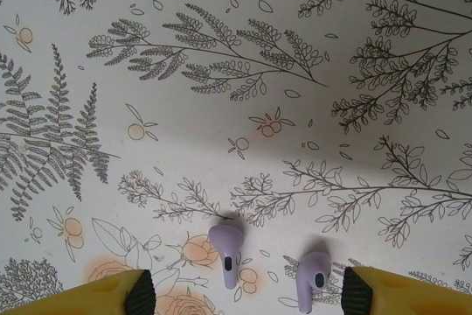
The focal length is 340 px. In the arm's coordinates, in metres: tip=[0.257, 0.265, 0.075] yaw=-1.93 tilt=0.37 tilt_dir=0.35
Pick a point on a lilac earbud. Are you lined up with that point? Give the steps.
Lilac earbud: at (225, 237)
Going straight down, the gripper lands at: (281, 210)
Error right in the image ≈ -0.024 m
Error up in the image ≈ -0.011 m
Image right, in the arm's axes = (cos(yaw), sin(yaw)) = (cos(-1.93), sin(-1.93)) = (-0.352, -0.936)
Image up, in the arm's axes = (-sin(yaw), cos(yaw)) = (0.936, -0.352)
Move = error right × image right + error up × image up = -0.024 × (-0.352, -0.936) + (-0.011) × (0.936, -0.352) = (-0.002, 0.026) m
New position = tip + move = (0.257, 0.265) + (-0.002, 0.026) = (0.255, 0.291) m
Length of the move = √((-0.002)² + 0.026²) = 0.026 m
Lined up (within 0.02 m)? 0.026 ≥ 0.02, so no
